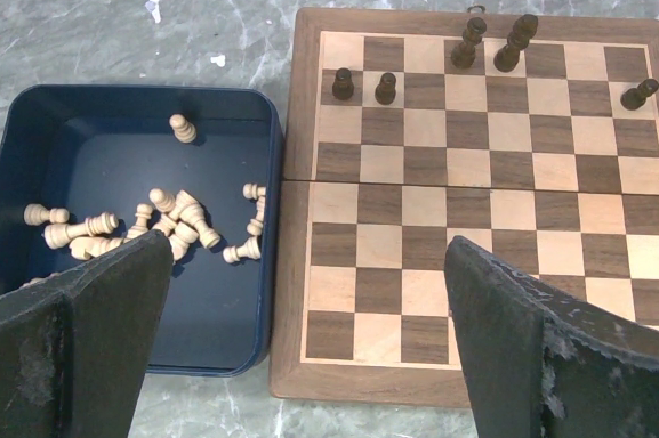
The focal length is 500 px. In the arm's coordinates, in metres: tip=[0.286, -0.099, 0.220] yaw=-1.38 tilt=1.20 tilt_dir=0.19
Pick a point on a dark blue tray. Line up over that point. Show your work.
Dark blue tray: at (90, 149)
Going straight down, the gripper lands at: (319, 298)
Error right in the image ≈ -0.181 m
Error up in the image ≈ 0.113 m
Image right, in the arm's axes = (cos(yaw), sin(yaw)) = (cos(-1.38), sin(-1.38)) = (0.190, -0.982)
Image up, in the arm's axes = (-sin(yaw), cos(yaw)) = (0.982, 0.190)
Move = error right × image right + error up × image up = -0.181 × (0.190, -0.982) + 0.113 × (0.982, 0.190) = (0.077, 0.199) m
Goal = tip + move = (0.286, -0.099) + (0.077, 0.199) = (0.363, 0.100) m
Distance to move = √(0.077² + 0.199²) = 0.213 m
Lined up already (within 0.02 m)? 0.213 ≥ 0.02, so no
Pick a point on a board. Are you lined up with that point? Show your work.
Board: at (507, 159)
Going straight down, the gripper lands at: (319, 298)
Error right in the image ≈ 0.133 m
Error up in the image ≈ 0.099 m
Image right, in the arm's axes = (cos(yaw), sin(yaw)) = (cos(-1.38), sin(-1.38)) = (0.190, -0.982)
Image up, in the arm's axes = (-sin(yaw), cos(yaw)) = (0.982, 0.190)
Move = error right × image right + error up × image up = 0.133 × (0.190, -0.982) + 0.099 × (0.982, 0.190) = (0.122, -0.112) m
Goal = tip + move = (0.286, -0.099) + (0.122, -0.112) = (0.408, -0.211) m
Distance to move = √(0.122² + (-0.112)²) = 0.166 m
Lined up (within 0.02 m)? 0.166 ≥ 0.02, so no
